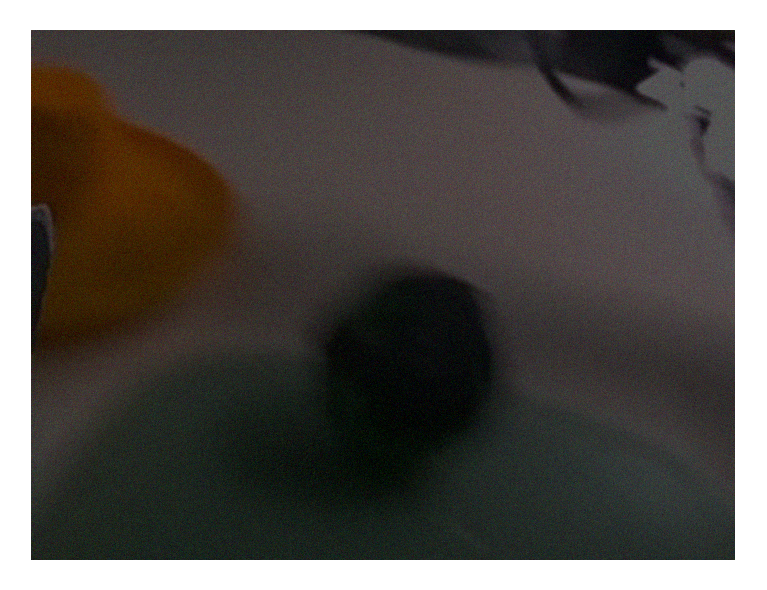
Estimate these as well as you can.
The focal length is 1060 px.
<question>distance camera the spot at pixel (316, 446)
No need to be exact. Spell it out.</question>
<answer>thirteen inches</answer>
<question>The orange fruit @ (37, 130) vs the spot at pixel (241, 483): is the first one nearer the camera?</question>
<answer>no</answer>
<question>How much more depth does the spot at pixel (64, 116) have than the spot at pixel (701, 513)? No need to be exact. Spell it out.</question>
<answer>three inches</answer>
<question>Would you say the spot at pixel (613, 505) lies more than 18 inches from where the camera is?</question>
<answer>no</answer>
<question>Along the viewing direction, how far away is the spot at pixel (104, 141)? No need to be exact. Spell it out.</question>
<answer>eighteen inches</answer>
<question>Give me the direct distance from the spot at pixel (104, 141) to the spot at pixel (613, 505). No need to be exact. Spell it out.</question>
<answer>ten inches</answer>
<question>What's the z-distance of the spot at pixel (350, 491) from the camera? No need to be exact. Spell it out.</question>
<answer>thirteen inches</answer>
